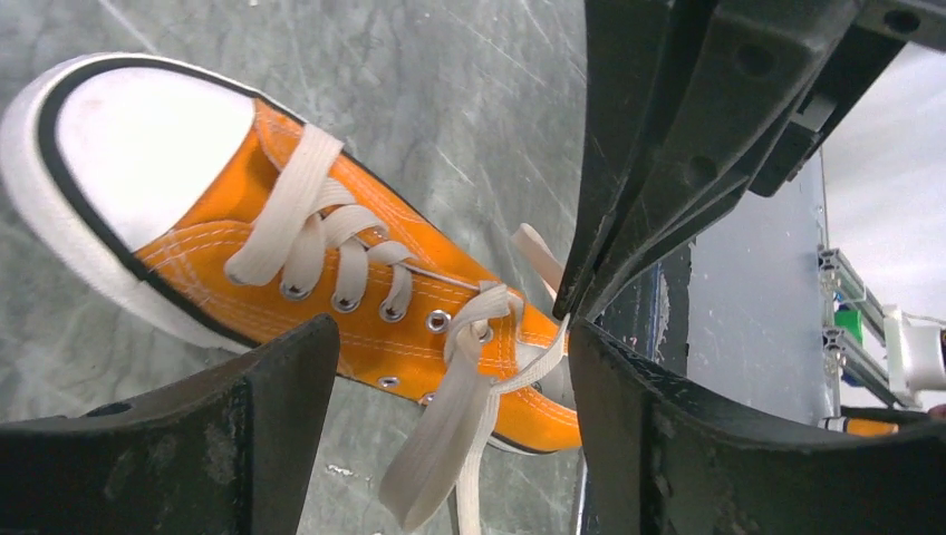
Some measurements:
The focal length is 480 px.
**Should a gripper that must stay clear of the shoe avoid moving left from the lowest eyelet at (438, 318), as seen by the camera?**
Yes.

**To set a sponge in the opposite half of the image from the shoe, should the robot put it in the left or right half?**
Right.

